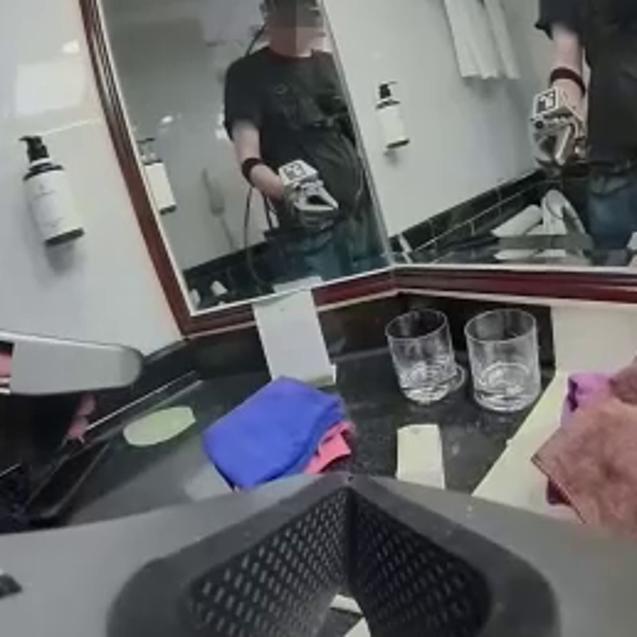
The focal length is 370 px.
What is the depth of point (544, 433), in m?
0.334
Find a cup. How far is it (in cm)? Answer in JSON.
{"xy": [504, 344], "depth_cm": 36.6}
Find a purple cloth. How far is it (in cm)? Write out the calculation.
Position in the image: (275, 433)
Endpoints: (222, 472), (328, 395)
Apparent span = sqrt((328 - 222)^2 + (472 - 395)^2) = 131 px
True span ≈ 15.1 cm
Depth = focal length * true span / apparent span = 370 * 15.1 / 131 = 42.6 cm
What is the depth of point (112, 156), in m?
0.535
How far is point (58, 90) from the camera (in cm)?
46.3
